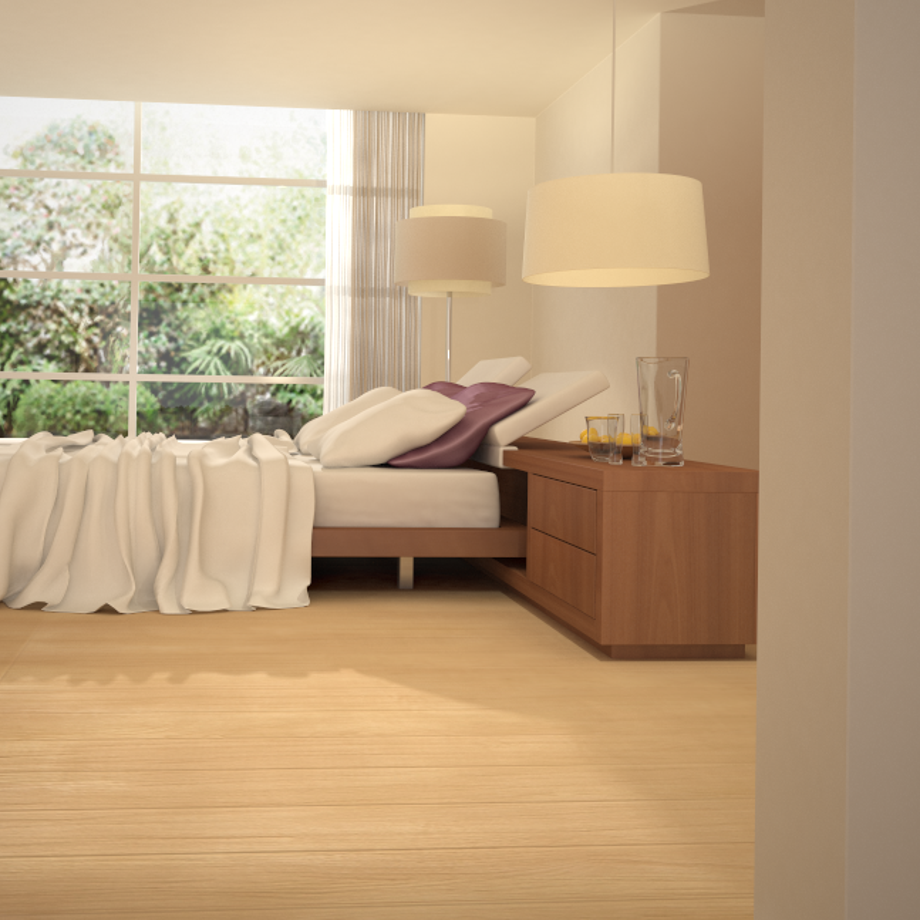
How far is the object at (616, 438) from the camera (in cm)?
387.6
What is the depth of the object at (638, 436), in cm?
379.1
